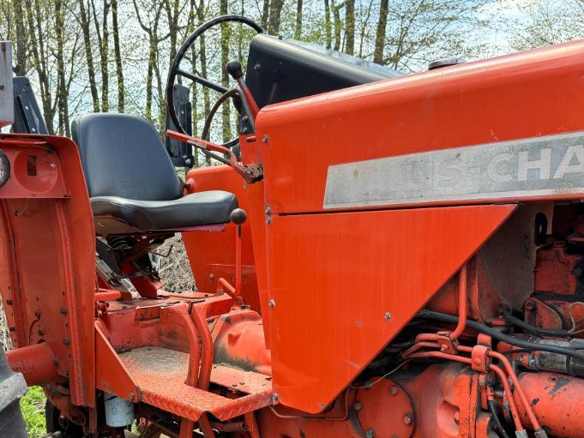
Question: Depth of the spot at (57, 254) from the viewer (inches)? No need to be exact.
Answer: 102 in.

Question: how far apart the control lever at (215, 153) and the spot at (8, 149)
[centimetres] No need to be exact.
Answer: 76 cm.

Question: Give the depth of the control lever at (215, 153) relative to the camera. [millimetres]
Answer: 2884 mm.

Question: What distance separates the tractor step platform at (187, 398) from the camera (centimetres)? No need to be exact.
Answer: 237 cm.

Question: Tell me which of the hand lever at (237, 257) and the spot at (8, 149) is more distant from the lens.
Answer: The hand lever at (237, 257).

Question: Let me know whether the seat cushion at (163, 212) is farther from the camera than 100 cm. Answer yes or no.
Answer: Yes.

